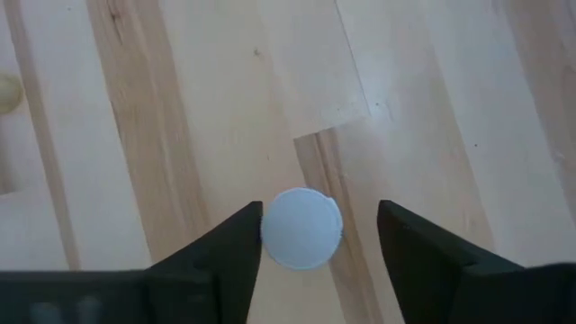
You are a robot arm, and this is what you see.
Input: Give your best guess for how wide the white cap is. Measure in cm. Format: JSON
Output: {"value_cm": 2.5}
